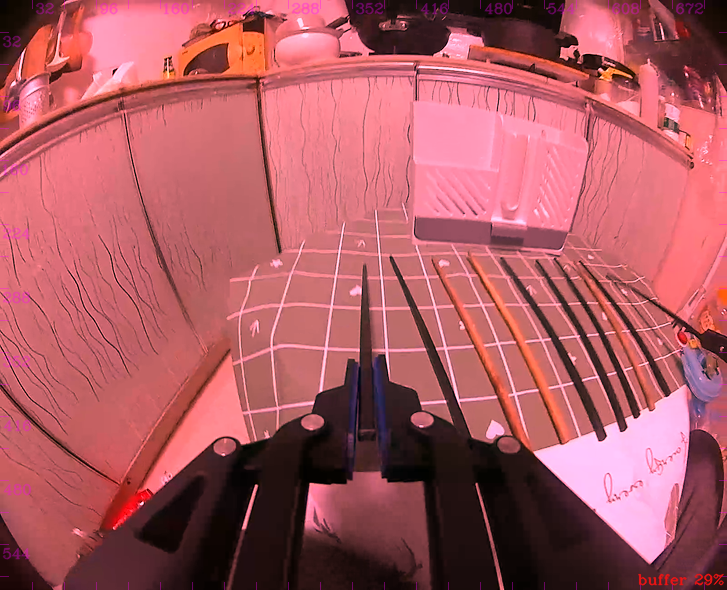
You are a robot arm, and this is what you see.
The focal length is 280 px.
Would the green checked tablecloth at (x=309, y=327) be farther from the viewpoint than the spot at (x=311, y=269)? no
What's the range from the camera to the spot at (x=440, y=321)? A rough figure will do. approximately 25 centimeters
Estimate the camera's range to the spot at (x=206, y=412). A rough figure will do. approximately 64 centimeters
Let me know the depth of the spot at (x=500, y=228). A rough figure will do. approximately 32 centimeters
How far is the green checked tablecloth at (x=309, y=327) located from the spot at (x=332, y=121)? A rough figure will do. approximately 64 centimeters
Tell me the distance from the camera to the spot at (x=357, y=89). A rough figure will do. approximately 56 centimeters
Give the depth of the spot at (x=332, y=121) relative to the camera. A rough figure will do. approximately 63 centimeters
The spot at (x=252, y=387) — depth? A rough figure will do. approximately 23 centimeters
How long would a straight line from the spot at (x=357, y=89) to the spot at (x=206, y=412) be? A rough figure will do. approximately 94 centimeters
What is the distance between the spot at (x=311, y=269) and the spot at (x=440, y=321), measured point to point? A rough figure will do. approximately 15 centimeters
